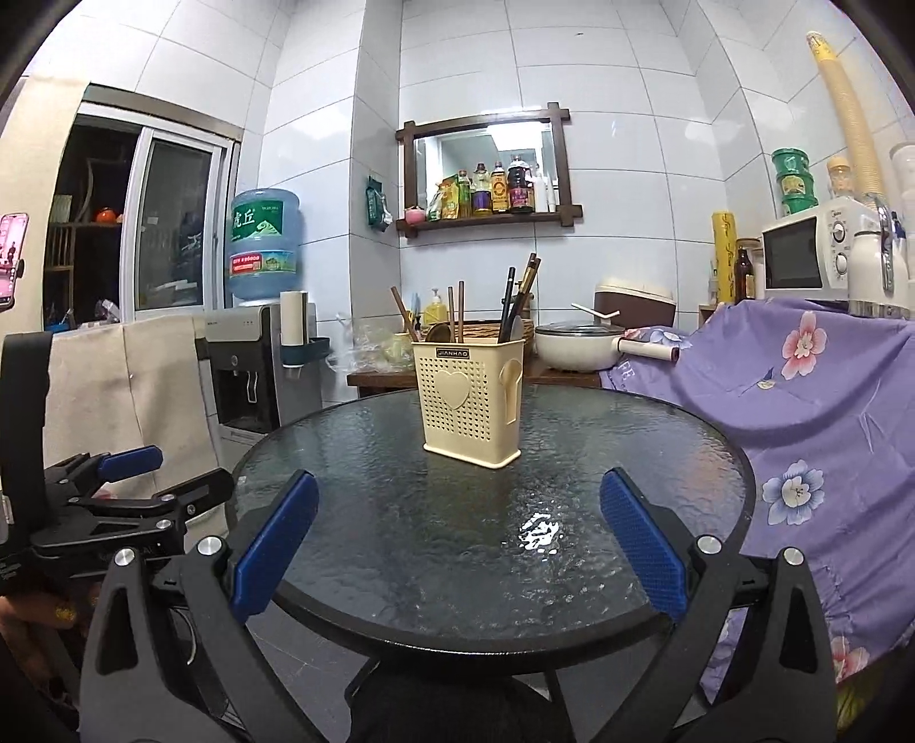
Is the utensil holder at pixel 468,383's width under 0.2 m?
Yes.

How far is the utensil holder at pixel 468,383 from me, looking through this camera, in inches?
It's roughly 16.8 in from the lens.

